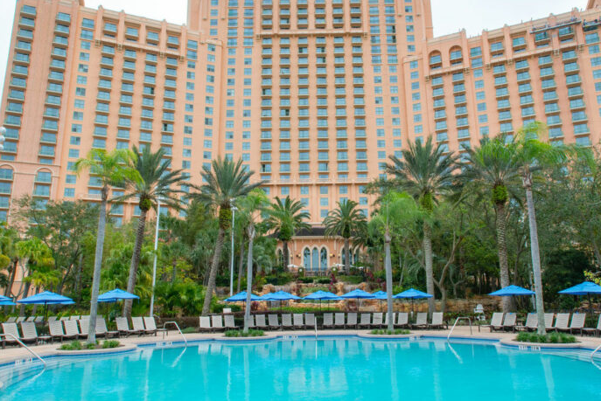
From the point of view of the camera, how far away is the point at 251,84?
70.7 m

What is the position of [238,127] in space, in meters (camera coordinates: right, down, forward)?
(-9.54, -11.24, 68.54)

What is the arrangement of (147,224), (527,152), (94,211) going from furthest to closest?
(147,224), (94,211), (527,152)

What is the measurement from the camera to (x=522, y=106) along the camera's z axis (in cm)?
6139

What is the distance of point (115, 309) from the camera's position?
2475cm

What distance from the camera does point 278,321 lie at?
26005mm

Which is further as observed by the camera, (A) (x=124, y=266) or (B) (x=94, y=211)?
(B) (x=94, y=211)

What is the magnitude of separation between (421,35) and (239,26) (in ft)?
96.9

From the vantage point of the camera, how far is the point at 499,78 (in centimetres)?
6336

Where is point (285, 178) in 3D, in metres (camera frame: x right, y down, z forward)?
(-2.18, -3.30, 66.34)

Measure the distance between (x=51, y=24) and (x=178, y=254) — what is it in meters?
46.2

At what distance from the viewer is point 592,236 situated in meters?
23.3

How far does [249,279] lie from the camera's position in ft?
71.2

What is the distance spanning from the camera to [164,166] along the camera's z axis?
1004 inches

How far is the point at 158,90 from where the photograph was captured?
218ft

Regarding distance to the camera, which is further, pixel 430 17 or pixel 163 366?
pixel 430 17

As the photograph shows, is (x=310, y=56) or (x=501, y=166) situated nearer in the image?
(x=501, y=166)

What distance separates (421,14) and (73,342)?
7096cm

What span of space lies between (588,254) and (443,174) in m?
11.2

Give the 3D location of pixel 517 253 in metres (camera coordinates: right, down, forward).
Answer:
(14.14, 3.47, 28.37)

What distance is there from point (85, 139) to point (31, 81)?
33.7 ft

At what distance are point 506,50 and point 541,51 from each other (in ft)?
15.5

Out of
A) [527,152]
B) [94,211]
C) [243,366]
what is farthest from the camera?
[94,211]
